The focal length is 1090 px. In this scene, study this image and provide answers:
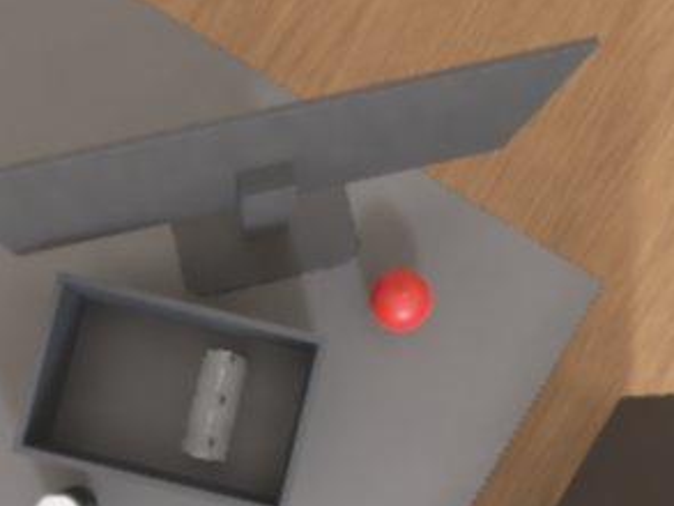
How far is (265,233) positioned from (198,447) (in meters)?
0.268

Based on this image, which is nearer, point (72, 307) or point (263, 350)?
point (72, 307)

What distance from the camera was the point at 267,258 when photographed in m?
1.333

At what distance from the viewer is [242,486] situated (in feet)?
4.250

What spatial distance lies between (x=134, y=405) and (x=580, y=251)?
1.005 m

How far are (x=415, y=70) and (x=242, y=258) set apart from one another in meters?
0.823

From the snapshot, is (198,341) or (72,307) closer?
(72,307)

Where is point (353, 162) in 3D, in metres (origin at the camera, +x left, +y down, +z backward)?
(-0.015, -0.095, -1.162)

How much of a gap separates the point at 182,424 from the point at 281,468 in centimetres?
13.2

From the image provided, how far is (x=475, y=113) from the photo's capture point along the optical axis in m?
1.080

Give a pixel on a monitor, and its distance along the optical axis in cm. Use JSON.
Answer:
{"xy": [263, 171], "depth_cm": 107.3}

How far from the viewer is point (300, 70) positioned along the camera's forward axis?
6.626ft

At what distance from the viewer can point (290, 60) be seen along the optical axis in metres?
2.021

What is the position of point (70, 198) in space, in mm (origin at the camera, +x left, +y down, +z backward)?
(252, -51, -1019)

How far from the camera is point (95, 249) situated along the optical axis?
1.328 metres

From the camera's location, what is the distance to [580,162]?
203.5 centimetres

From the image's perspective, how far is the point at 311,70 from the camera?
2021mm
